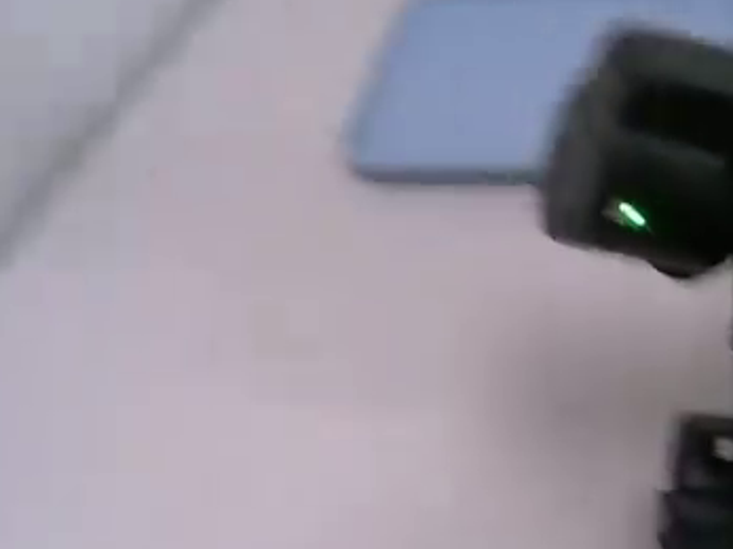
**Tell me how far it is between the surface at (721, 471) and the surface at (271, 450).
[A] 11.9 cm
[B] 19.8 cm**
B

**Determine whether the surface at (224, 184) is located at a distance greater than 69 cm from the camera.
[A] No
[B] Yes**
A

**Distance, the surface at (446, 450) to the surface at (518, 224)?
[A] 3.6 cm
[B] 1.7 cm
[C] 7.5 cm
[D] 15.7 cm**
D

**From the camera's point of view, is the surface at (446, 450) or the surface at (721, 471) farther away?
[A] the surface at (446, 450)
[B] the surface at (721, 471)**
A

